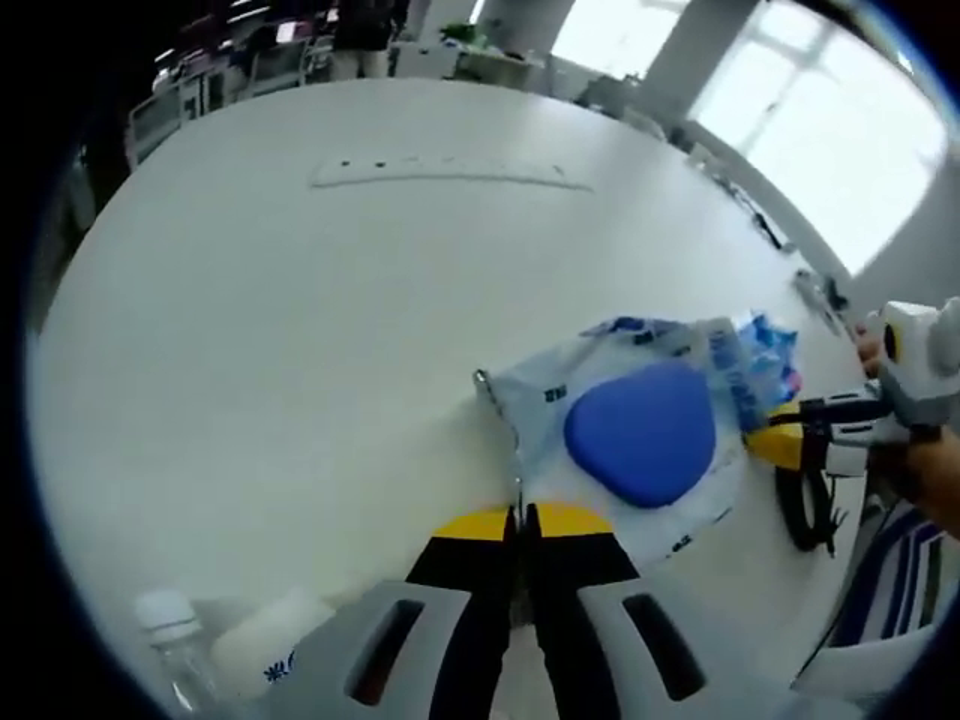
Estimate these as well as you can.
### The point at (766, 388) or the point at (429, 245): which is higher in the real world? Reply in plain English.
The one that's higher is the point at (766, 388).

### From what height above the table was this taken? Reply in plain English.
The camera is 13.3 cm above the table.

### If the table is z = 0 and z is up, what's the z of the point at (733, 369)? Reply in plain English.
Relative to the table, the height of the point at (733, 369) is 2.1 cm.

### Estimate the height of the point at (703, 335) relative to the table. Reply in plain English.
Relative to the table, the height of the point at (703, 335) is 1.6 cm.

